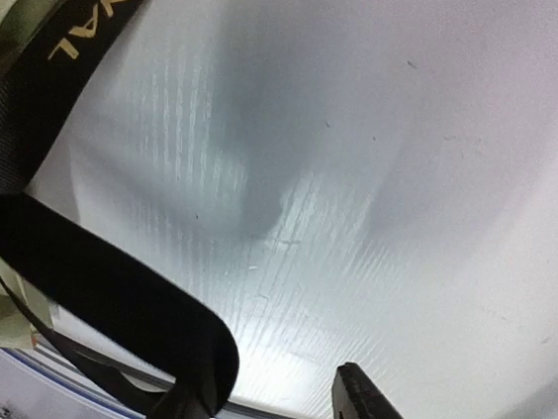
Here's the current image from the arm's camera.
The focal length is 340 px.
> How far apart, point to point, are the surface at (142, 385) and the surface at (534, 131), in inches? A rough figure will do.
10
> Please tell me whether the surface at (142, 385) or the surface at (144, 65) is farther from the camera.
surface at (142, 385)
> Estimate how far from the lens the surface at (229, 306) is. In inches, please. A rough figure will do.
6
